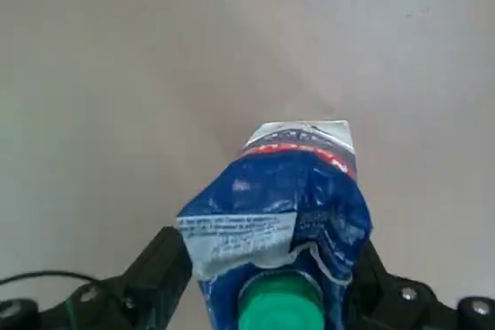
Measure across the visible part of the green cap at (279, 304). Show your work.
Actual span ≈ 2.8 cm
Endpoints: (239, 304), (321, 304)
Span in the image = 321 − 239 = 82 px
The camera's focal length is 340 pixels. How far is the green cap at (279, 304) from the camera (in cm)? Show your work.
Distance from the camera = focal length × actual span / span in the image = 340 × 2.8 / 82 = 11.6 cm
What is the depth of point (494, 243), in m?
0.300
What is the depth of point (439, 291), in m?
0.309
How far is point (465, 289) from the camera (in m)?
0.307
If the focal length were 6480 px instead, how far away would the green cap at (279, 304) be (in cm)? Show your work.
Distance from the camera = focal length × actual span / span in the image = 6480 × 2.8 / 82 = 221.3 cm
